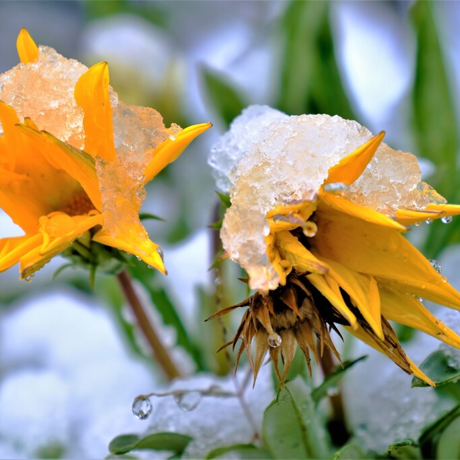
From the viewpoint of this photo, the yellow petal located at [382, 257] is 7 in away.
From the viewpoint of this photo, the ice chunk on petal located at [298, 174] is 6 in away.
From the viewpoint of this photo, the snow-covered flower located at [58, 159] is 7 in away.
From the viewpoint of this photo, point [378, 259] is 7 in away.
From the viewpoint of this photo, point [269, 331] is 6 in away.
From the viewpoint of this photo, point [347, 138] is 7 in away.
